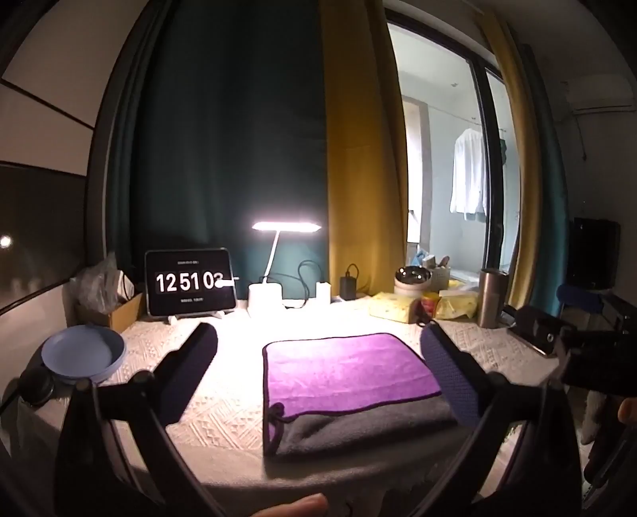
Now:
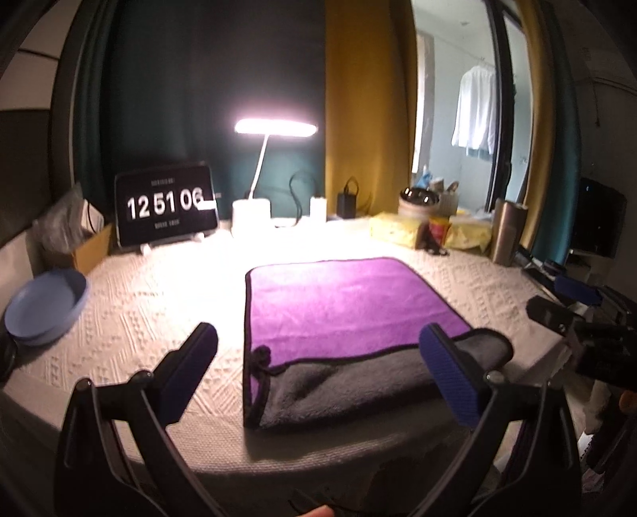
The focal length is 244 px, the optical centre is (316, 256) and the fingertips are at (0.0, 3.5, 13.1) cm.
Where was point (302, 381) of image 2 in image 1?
[308, 426]
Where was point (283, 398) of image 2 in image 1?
[293, 436]
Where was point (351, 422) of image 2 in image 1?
[343, 454]
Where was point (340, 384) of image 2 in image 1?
[336, 428]
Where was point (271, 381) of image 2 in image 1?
[285, 426]
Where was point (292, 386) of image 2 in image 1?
[300, 429]
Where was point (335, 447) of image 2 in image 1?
[331, 471]
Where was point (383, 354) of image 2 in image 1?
[370, 408]
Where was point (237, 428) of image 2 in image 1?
[258, 458]
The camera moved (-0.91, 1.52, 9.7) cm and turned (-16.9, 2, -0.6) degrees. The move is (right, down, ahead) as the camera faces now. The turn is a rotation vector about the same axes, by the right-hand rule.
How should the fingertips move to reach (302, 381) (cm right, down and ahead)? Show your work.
Match in image 1: (308, 426)
Lens distortion: too large to triangulate
Depth ≈ 19.9 cm
Right of the camera ≈ -1.2 cm
Down from the camera ≈ 11.3 cm
From the fingertips = (right, down, depth) - fingertips = (-1.2, 11.3, 19.9) - (0.0, 3.5, 13.1) = (-1.2, 7.8, 6.8) cm
Would the fingertips close on that exact spot? no
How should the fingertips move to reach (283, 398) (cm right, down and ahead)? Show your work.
Match in image 1: (293, 436)
Lens distortion: too large to triangulate
Depth ≈ 18.1 cm
Right of the camera ≈ -2.8 cm
Down from the camera ≈ 12.1 cm
From the fingertips = (right, down, depth) - fingertips = (-2.8, 12.1, 18.1) - (0.0, 3.5, 13.1) = (-2.8, 8.6, 5.0) cm
Would the fingertips close on that exact spot? no
